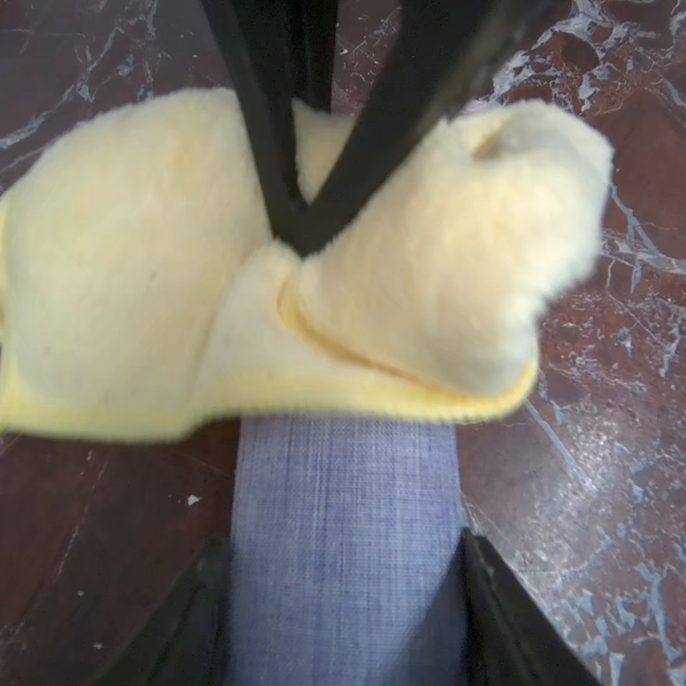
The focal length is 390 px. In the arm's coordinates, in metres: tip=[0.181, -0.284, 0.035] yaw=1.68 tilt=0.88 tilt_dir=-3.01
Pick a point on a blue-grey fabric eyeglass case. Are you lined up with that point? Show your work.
Blue-grey fabric eyeglass case: at (340, 522)
Spot straight below the gripper: (347, 559)
Offset right in the image: about -0.001 m
Offset up in the image: about 0.008 m
Image right, in the arm's axes = (cos(yaw), sin(yaw)) = (cos(1.68), sin(1.68)) = (-0.109, 0.994)
Image up, in the arm's axes = (-sin(yaw), cos(yaw)) = (-0.994, -0.109)
Move = offset right * image right + offset up * image up = -0.001 * (-0.109, 0.994) + 0.008 * (-0.994, -0.109) = (-0.008, -0.002) m
New position = tip + move = (0.181, -0.284) + (-0.008, -0.002) = (0.173, -0.286) m
Length of the move = sqrt((-0.008)^2 + (-0.002)^2) = 0.008 m
Lined up (within 0.02 m)? 0.008 < 0.02, so yes
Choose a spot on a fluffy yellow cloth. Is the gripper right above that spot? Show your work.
Fluffy yellow cloth: at (275, 267)
Spot straight below the gripper: (347, 559)
Offset right in the image: about -0.016 m
Offset up in the image: about 0.063 m
Image right, in the arm's axes = (cos(yaw), sin(yaw)) = (cos(1.68), sin(1.68)) = (-0.109, 0.994)
Image up, in the arm's axes = (-sin(yaw), cos(yaw)) = (-0.994, -0.109)
Move = offset right * image right + offset up * image up = -0.016 * (-0.109, 0.994) + 0.063 * (-0.994, -0.109) = (-0.061, -0.023) m
New position = tip + move = (0.181, -0.284) + (-0.061, -0.023) = (0.120, -0.307) m
Length of the move = sqrt((-0.061)^2 + (-0.023)^2) = 0.065 m
Lined up (within 0.02 m)? 0.065 >= 0.02, so no
